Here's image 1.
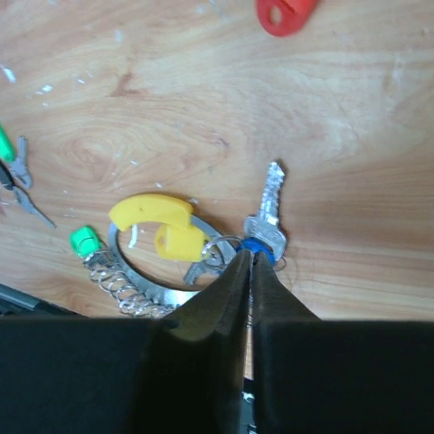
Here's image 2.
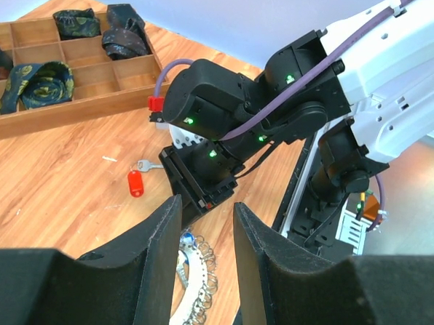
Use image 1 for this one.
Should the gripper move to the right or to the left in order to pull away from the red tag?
left
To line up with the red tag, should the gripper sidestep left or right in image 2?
left
